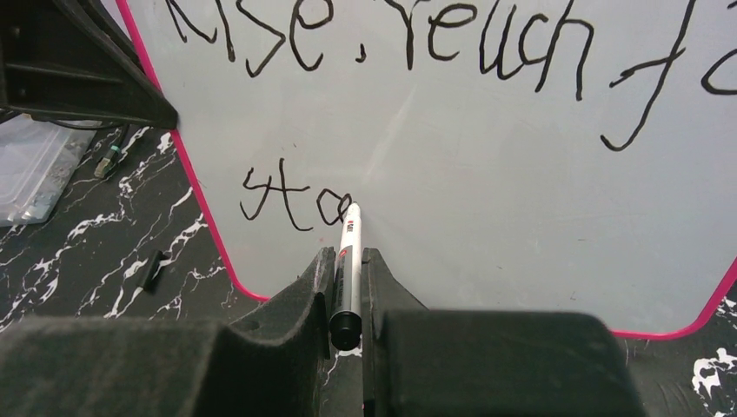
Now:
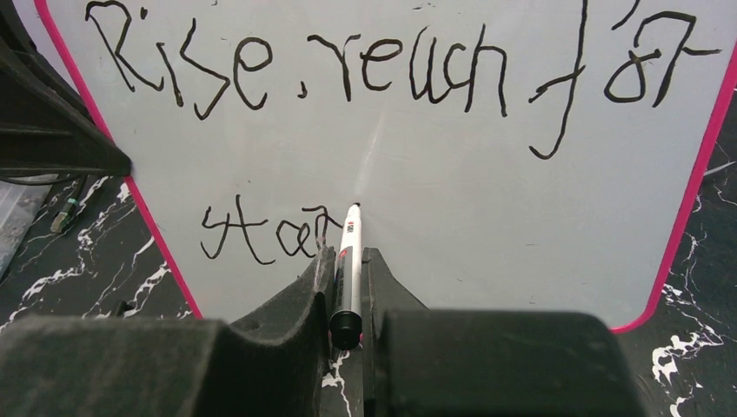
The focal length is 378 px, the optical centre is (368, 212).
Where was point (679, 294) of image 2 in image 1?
[732, 305]
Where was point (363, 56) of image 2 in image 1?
[432, 20]
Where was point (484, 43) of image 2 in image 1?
[571, 15]
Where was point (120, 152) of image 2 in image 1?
[168, 104]
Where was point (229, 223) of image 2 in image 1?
[270, 186]
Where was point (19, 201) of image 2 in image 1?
[66, 143]
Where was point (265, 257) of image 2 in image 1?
[303, 224]
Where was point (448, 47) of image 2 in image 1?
[528, 17]
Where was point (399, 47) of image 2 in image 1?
[473, 13]
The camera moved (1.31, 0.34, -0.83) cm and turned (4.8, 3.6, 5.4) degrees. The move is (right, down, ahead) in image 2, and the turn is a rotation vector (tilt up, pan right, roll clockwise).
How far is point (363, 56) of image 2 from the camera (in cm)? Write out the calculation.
In image 1: (432, 20)
Lens distortion: small
Corrected for the turn = (432, 20) rotated by (-4.8, -3.6, -5.4) degrees = (390, 56)
Shift in x = 390 - 363 = 27 px
Pixels from centre = 390 - 368 = 22 px
Depth = (focal length · move right - pixels from centre · move ahead) / shift = (378 · 1.31 - 22 · (-0.83)) / 27 = (495.18 - (-18.26)) / 27 = 513.44 / 27 = 19.0 cm
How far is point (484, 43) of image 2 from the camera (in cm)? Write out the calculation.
In image 1: (571, 15)
Lens distortion: small
Corrected for the turn = (571, 15) rotated by (-4.8, -3.6, -5.4) degrees = (518, 43)
Shift in x = 518 - 484 = 34 px
Pixels from centre = 518 - 368 = 150 px
Depth = (focal length · move right - pixels from centre · move ahead) / shift = (378 · 1.31 - 150 · (-0.83)) / 34 = (495.18 - (-124.5)) / 34 = 619.68 / 34 = 18.2 cm
